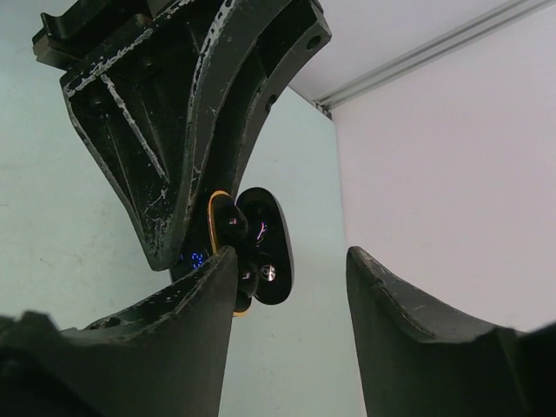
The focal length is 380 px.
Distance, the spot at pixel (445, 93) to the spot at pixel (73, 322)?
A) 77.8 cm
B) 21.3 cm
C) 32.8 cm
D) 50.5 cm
A)
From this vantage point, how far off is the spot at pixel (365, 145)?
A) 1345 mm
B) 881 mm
B)
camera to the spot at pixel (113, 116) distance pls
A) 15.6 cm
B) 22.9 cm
A)
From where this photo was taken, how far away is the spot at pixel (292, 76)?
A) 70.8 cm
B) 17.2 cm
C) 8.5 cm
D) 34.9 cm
B)
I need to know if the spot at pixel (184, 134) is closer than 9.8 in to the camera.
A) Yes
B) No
A)
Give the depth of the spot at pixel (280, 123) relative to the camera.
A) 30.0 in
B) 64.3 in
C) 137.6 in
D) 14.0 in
A)
